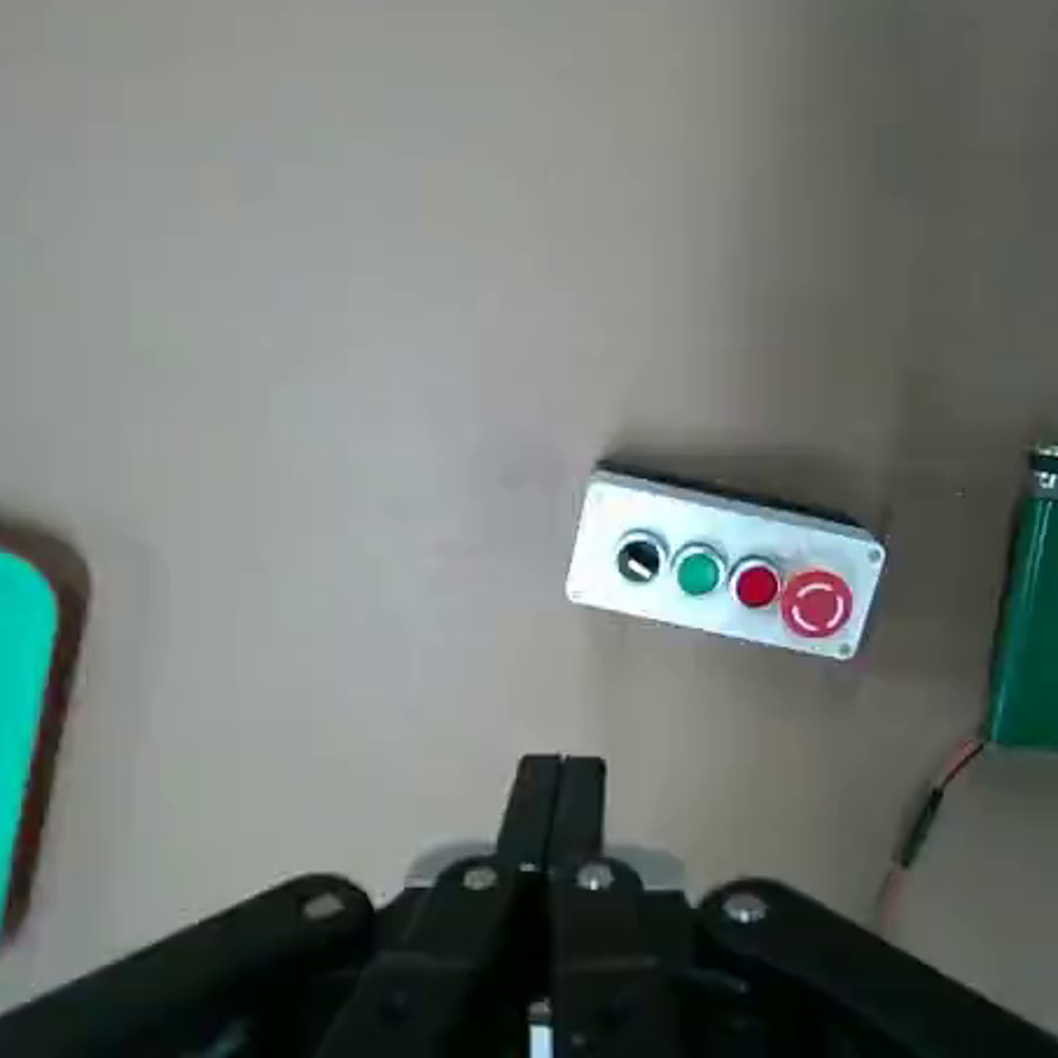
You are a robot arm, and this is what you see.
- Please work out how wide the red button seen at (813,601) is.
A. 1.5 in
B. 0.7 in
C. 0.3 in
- A
